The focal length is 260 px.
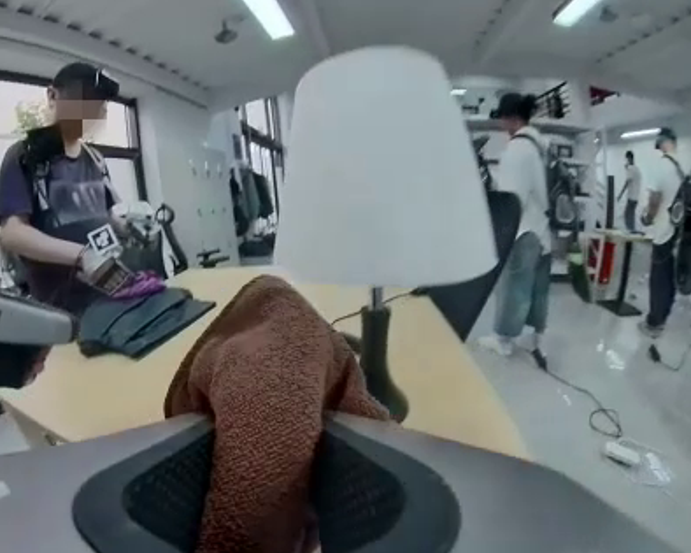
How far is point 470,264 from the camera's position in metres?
0.190

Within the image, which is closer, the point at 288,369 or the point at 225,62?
the point at 288,369

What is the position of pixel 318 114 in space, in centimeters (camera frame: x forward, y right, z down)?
(20.2, -1.6, -13.3)

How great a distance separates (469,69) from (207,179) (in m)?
3.599

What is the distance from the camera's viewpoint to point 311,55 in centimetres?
271.8

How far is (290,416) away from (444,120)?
21.6cm

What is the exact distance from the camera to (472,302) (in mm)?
626

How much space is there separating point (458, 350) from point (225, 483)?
469 millimetres

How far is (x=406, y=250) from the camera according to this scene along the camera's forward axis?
0.185 metres

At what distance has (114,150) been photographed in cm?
194.1

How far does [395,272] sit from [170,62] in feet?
11.898

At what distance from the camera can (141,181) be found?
2.331 metres

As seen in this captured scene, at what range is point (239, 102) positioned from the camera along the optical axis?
322.0cm

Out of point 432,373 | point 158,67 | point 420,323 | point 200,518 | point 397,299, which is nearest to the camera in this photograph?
point 200,518

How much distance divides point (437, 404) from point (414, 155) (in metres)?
0.306

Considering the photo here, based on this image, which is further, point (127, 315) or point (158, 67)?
point (158, 67)

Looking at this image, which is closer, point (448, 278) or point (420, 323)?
point (448, 278)

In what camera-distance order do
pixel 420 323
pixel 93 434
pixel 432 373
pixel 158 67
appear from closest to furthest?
pixel 93 434
pixel 432 373
pixel 420 323
pixel 158 67

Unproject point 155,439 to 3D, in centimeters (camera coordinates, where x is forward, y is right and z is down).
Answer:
(6.1, -5.7, 5.3)

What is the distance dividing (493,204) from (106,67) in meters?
3.230

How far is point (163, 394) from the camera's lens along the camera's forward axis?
0.319m

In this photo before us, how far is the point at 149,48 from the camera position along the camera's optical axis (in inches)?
67.20

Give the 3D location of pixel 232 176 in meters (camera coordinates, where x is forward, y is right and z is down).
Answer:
(3.579, -1.625, -1.531)
